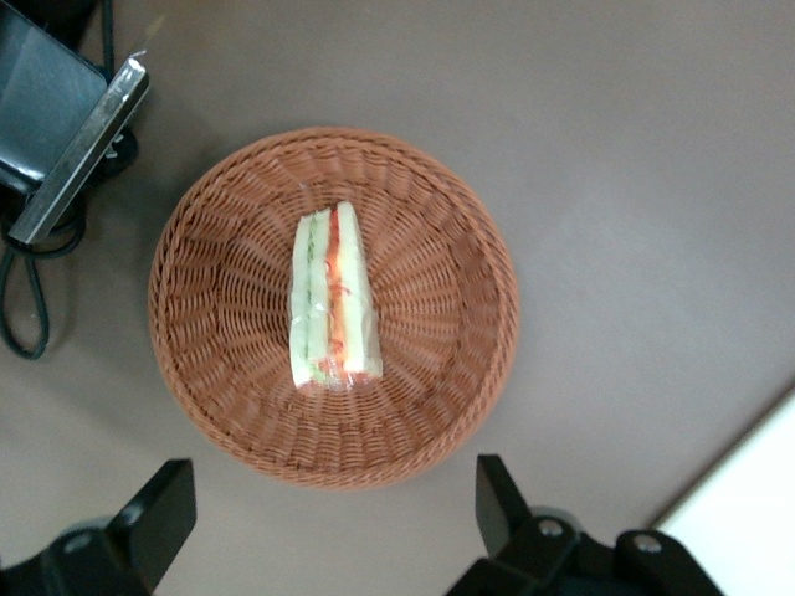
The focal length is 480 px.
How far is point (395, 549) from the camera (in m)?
0.482
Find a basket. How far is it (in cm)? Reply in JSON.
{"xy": [225, 397], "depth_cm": 41.6}
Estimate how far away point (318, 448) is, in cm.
42.3
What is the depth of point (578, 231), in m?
0.419
